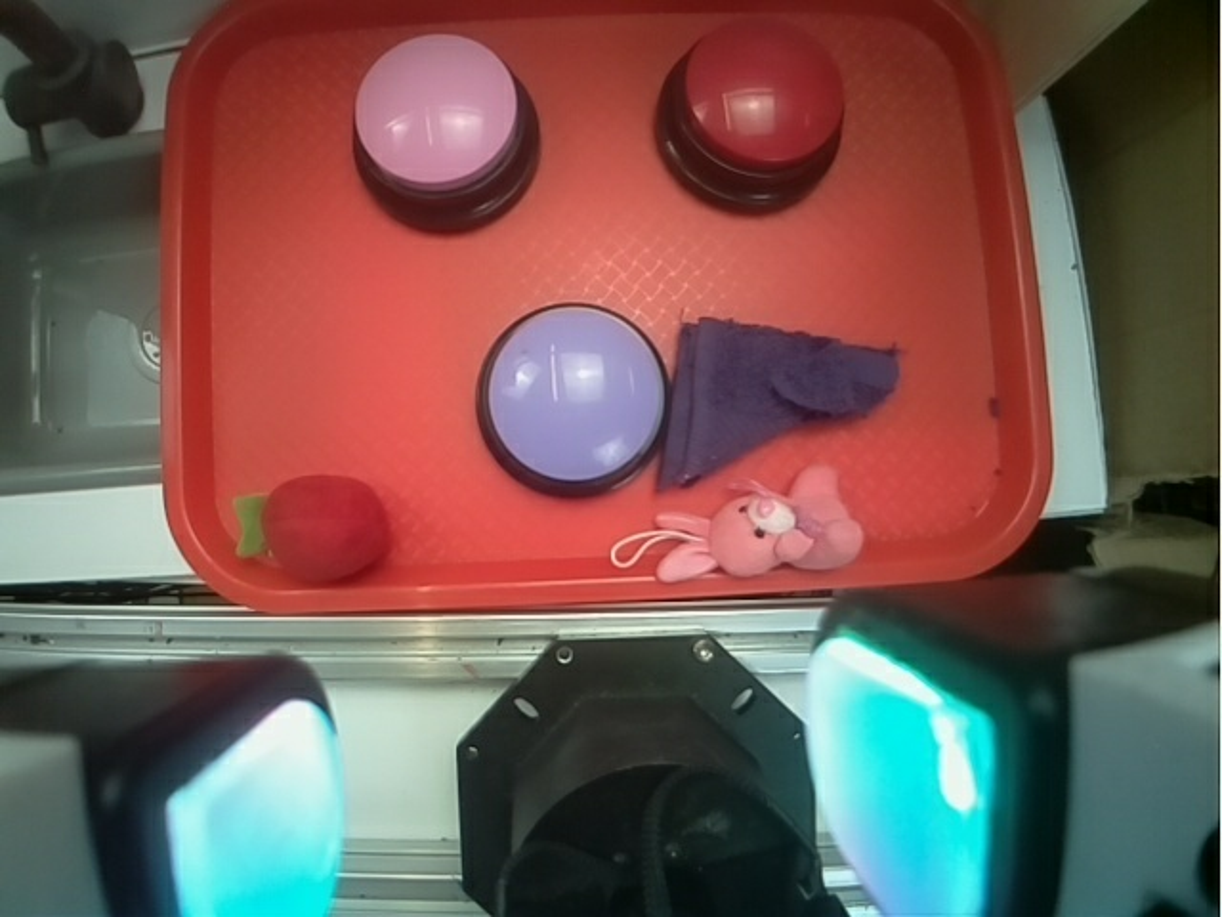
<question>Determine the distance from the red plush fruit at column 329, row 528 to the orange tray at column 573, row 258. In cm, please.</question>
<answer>16.0 centimetres</answer>
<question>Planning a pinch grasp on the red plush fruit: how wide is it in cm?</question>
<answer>4.2 centimetres</answer>
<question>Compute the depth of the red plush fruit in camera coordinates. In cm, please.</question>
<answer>24.3 centimetres</answer>
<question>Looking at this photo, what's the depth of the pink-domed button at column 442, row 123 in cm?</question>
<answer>26.1 centimetres</answer>
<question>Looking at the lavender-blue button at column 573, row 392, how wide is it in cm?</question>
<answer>7.6 centimetres</answer>
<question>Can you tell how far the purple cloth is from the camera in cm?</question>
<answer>27.5 centimetres</answer>
